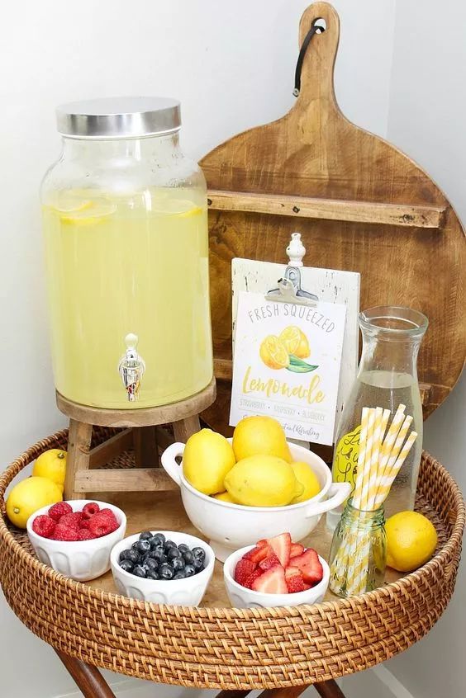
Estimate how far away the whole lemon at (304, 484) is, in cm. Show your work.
Opposite edges: (299, 461), (301, 502)
True span: about 4.5 cm
Apparent span = sqrt((301 - 299)^2 + (502 - 461)^2) = 41 px
Focal length: about 1420 px
Depth = focal length * true span / apparent span = 1420 * 4.5 / 41 = 155.9 cm
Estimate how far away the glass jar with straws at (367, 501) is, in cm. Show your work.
Opposite edges: (389, 410), (346, 598)
True span: about 20.2 cm
Apparent span = sqrt((389 - 346)^2 + (598 - 410)^2) = 193 px
Depth = focal length * true span / apparent span = 1420 * 20.2 / 193 = 148.6 cm
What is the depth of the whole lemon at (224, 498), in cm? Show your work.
Opposite edges: (213, 496), (236, 503)
True span: about 2.5 cm
Apparent span = sqrt((236 - 213)^2 + (503 - 496)^2) = 24 px
Depth = focal length * true span / apparent span = 1420 * 2.5 / 24 = 147.9 cm
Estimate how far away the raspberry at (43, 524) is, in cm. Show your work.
Opposite edges: (45, 514), (45, 538)
True span: about 2.6 cm
Apparent span = 538 - 514 = 24 px
Depth = focal length * true span / apparent span = 1420 * 2.6 / 24 = 153.8 cm
